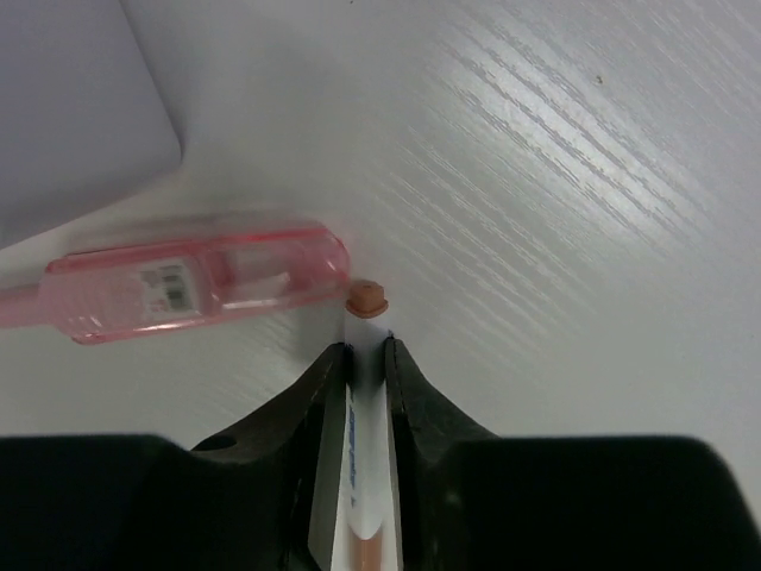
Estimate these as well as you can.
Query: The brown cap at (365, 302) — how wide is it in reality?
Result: 1.2 centimeters
